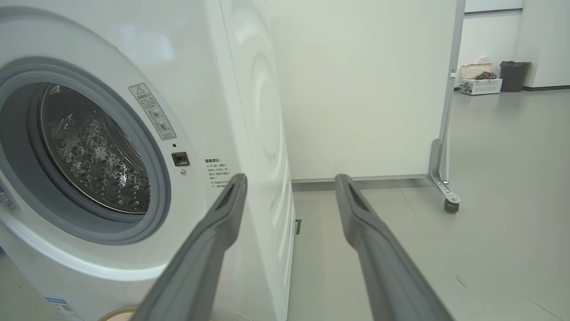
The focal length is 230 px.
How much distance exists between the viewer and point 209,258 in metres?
0.07

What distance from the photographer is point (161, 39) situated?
0.830 ft

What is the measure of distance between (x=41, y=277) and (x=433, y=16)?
1269 millimetres

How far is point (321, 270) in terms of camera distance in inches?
25.58

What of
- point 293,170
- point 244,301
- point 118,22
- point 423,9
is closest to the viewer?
point 118,22

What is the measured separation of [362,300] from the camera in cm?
54.8

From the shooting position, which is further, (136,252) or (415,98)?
(415,98)

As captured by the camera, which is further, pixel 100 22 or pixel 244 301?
pixel 244 301

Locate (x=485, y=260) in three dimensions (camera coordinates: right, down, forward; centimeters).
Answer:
(57.2, 28.2, 60.6)

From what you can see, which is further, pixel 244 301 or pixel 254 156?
pixel 244 301

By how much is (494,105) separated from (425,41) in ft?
6.58

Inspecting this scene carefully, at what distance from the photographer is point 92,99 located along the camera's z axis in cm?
29.1

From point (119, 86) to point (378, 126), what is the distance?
82.2 cm

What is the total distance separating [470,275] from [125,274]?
835 millimetres

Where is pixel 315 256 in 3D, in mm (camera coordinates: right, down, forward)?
(95, 307, 702)

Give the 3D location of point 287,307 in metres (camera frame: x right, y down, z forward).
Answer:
(0.004, 0.348, 0.504)

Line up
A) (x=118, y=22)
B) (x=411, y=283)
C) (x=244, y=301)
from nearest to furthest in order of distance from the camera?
(x=411, y=283) → (x=118, y=22) → (x=244, y=301)

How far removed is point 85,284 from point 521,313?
972mm

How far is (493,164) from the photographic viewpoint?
1077 millimetres

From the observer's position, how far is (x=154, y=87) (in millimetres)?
284

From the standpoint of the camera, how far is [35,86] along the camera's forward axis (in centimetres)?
34.9

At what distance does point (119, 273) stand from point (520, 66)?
410.7 centimetres

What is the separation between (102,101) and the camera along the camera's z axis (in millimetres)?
291
